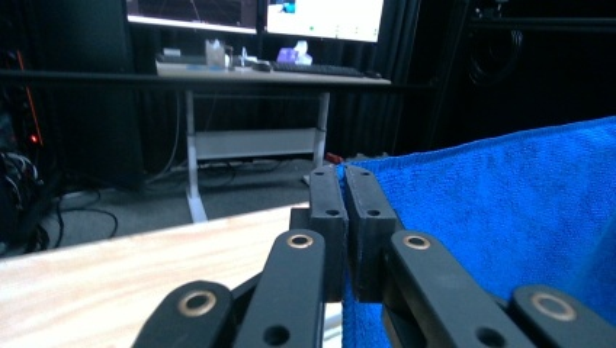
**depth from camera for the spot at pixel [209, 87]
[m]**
About 1.006 metres from the camera.

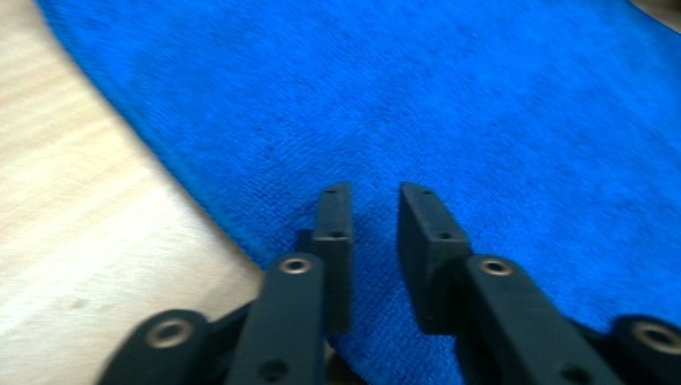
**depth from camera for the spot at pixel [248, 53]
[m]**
About 0.132 metres from the camera.

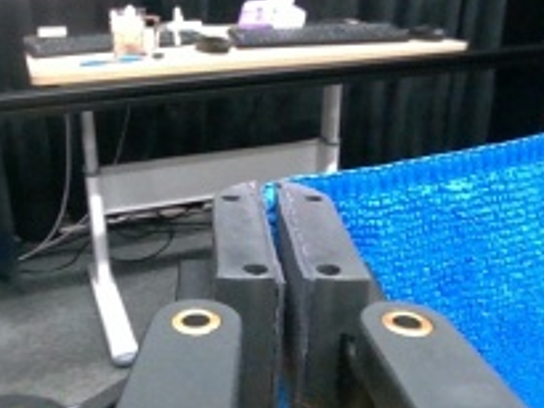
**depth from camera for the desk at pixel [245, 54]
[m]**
About 1.249 metres from the camera.

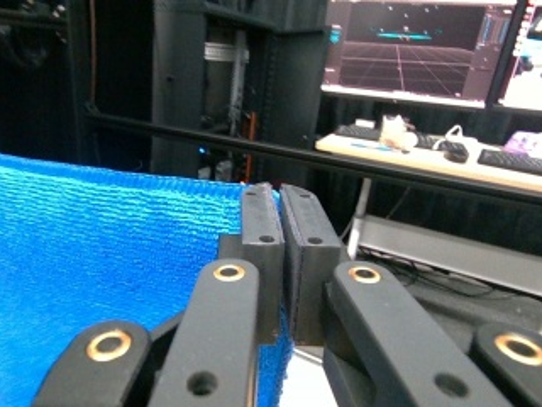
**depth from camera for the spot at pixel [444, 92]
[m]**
About 1.366 metres from the camera.

